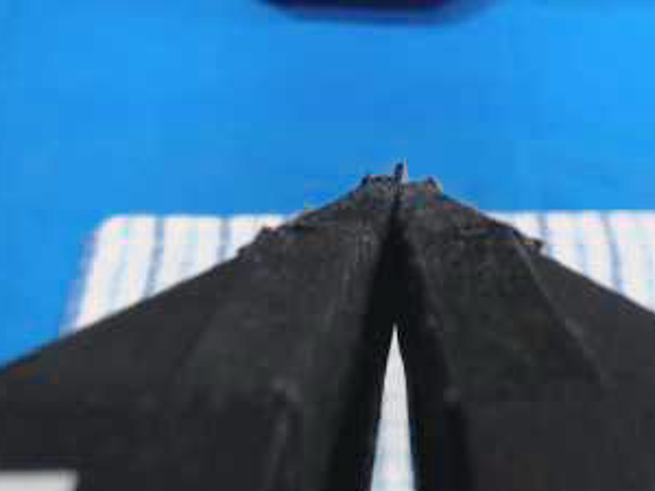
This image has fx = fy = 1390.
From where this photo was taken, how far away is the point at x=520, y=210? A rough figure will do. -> 22 in.
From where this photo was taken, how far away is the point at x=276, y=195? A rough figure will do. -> 23 in.
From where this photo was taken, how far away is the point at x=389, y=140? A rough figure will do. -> 24 in.
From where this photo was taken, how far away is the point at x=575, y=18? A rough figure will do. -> 27 in.
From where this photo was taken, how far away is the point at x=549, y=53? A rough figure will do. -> 26 in.
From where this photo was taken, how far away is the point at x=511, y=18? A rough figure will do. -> 27 in.
